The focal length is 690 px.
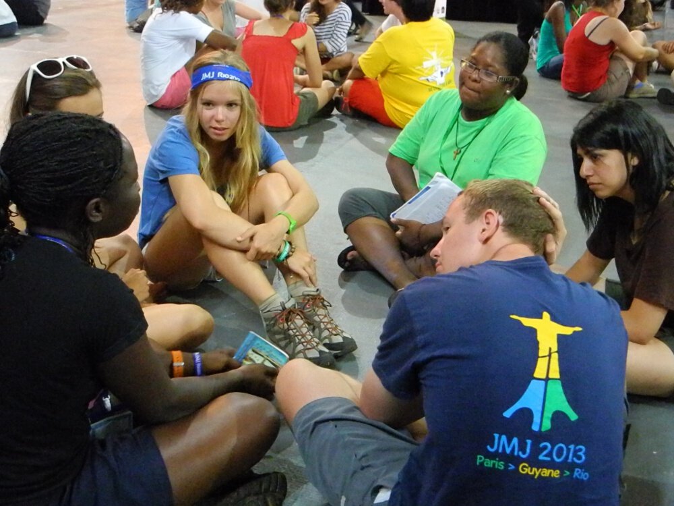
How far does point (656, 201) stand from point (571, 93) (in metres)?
3.93

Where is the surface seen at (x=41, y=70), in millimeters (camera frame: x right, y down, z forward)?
(-865, -534, 2027)

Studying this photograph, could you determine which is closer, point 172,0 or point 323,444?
point 323,444

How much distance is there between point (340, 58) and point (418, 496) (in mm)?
4770

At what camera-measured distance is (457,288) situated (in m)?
1.23

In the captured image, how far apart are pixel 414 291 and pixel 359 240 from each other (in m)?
1.52

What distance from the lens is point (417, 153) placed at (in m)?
2.92

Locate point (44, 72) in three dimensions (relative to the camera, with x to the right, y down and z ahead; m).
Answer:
(-0.86, -0.53, 2.03)

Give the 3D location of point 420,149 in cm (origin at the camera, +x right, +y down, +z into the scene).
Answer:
(34, -43, 287)

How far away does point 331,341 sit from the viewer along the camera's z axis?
230 cm

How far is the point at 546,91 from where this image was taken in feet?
19.2

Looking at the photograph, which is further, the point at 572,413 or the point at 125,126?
the point at 125,126

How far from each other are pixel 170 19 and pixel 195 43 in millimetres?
247

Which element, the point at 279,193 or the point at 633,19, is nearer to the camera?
the point at 279,193

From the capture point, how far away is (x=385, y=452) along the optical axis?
1484mm

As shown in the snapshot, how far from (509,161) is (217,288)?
1.21 meters

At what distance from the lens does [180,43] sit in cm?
464

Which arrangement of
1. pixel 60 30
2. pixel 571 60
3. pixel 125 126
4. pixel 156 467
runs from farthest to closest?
pixel 60 30, pixel 571 60, pixel 125 126, pixel 156 467

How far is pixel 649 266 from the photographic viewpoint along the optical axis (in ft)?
6.51

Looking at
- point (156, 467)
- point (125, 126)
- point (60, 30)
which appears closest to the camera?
point (156, 467)

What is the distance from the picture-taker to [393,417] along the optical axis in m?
1.57

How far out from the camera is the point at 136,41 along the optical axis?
22.2 ft

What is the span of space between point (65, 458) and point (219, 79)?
4.72 ft
